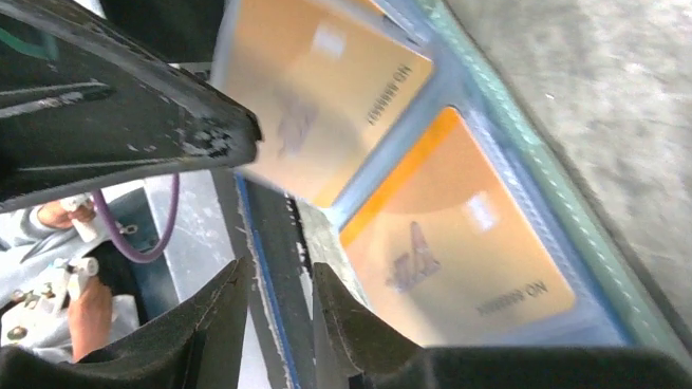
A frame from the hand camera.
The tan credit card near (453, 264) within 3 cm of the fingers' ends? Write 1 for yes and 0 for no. 0
